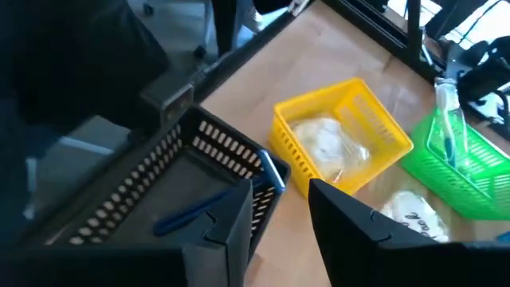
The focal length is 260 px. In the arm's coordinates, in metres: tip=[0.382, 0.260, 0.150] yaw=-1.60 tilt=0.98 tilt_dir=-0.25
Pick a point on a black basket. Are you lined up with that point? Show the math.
Black basket: pixel (160, 191)
Where the gripper would land if it went straight down: (218, 253)
Offset right in the picture ≈ -0.060 m
Offset up in the picture ≈ 0.049 m
Picture right, in the arm's axes = (cos(yaw), sin(yaw)) = (cos(-1.60), sin(-1.60)) = (-0.029, -1.000)
Picture up, in the arm's axes = (-sin(yaw), cos(yaw)) = (1.000, -0.029)
Move = offset right · picture right + offset up · picture up = -0.060 · (-0.029, -1.000) + 0.049 · (1.000, -0.029) = (0.051, 0.059) m
Target = tip + move = (0.382, 0.260) + (0.051, 0.059) = (0.433, 0.319) m
Length of the move = √(0.051² + 0.059²) = 0.078 m
Lined up (within 0.02 m)? 0.078 ≥ 0.02, so no
